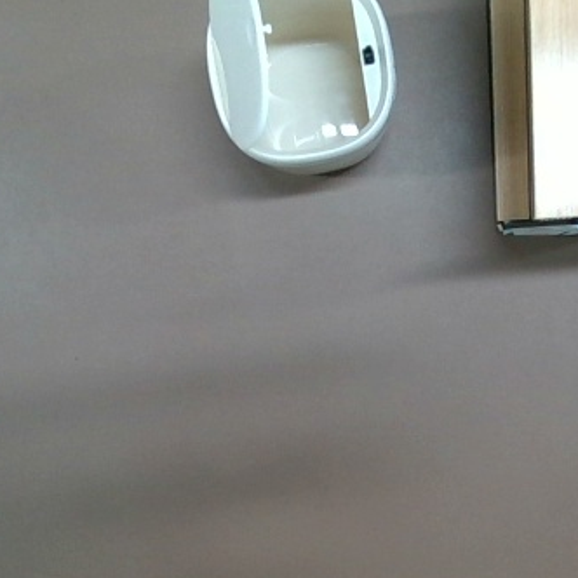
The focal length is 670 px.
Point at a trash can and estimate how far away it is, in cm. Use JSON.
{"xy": [303, 68], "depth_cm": 58.2}
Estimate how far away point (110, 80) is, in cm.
60.5
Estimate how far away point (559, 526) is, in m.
0.68
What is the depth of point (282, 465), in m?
0.67
